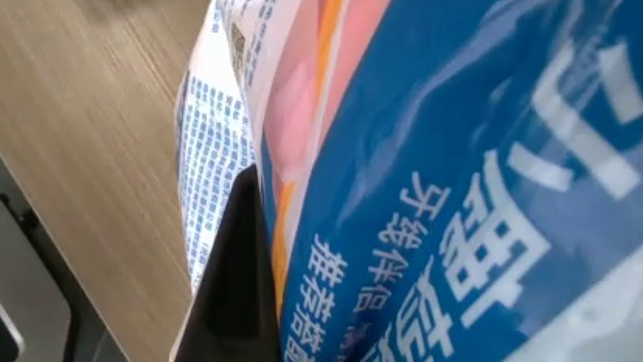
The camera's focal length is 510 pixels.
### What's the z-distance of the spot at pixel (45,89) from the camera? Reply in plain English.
From the viewpoint of this photo, the spot at pixel (45,89) is 37 cm away.

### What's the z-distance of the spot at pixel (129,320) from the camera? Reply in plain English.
From the viewpoint of this photo, the spot at pixel (129,320) is 34 cm away.

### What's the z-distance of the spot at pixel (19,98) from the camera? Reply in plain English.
From the viewpoint of this photo, the spot at pixel (19,98) is 36 cm away.

